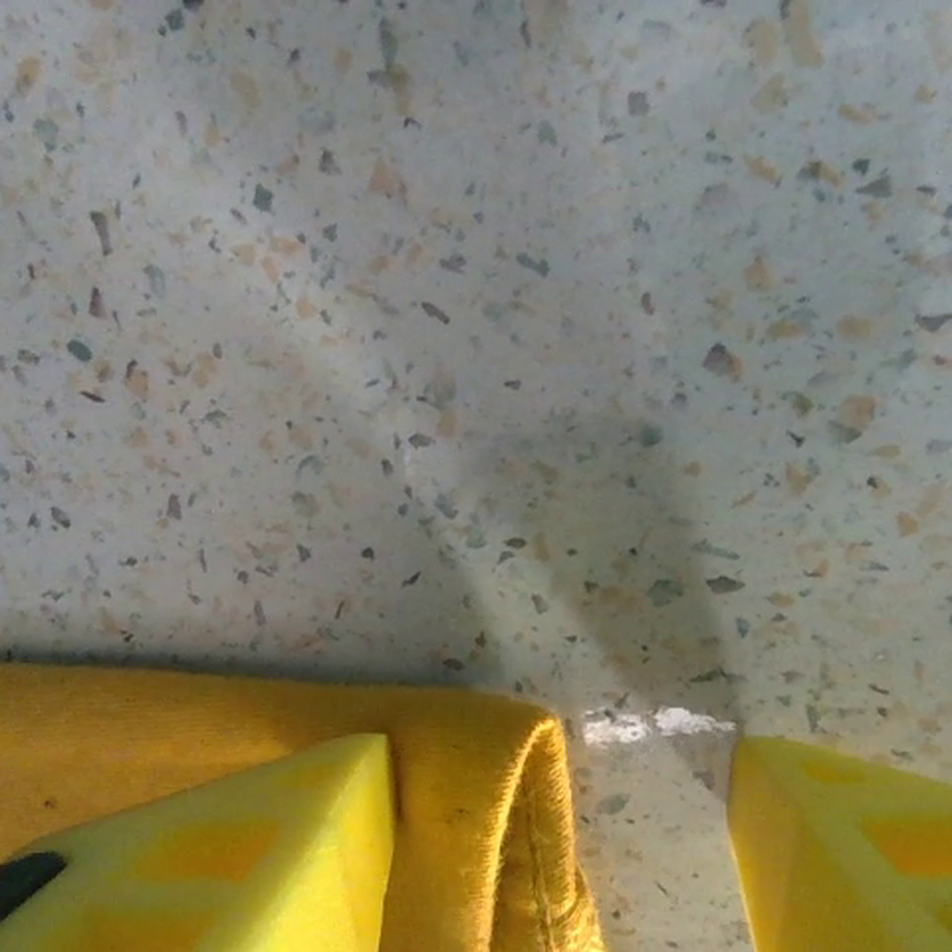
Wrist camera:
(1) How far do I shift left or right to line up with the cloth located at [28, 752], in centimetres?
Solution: 7.2 centimetres to the left, more or less.
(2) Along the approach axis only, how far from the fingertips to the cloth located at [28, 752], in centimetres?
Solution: Approximately 0.9 centimetres.
